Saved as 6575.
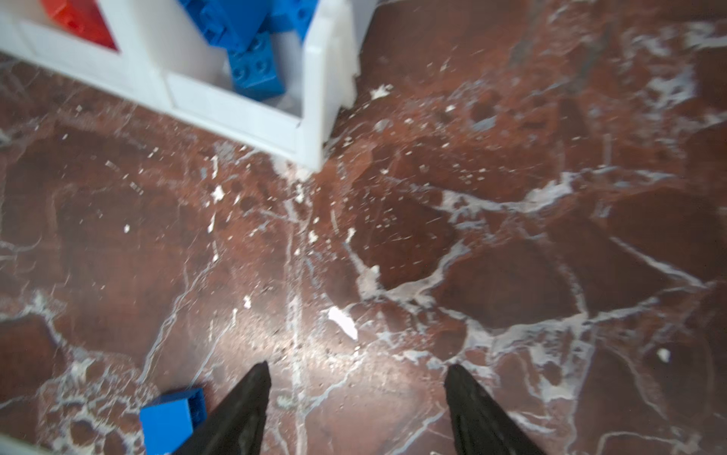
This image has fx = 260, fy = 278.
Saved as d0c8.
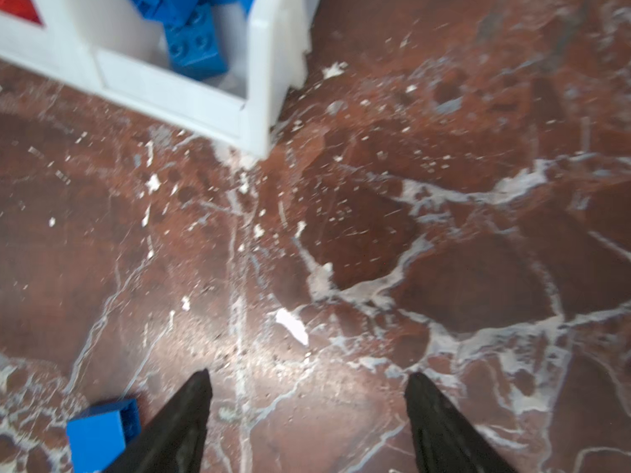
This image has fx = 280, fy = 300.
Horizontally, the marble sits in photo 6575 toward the right.
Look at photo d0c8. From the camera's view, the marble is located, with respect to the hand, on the right.
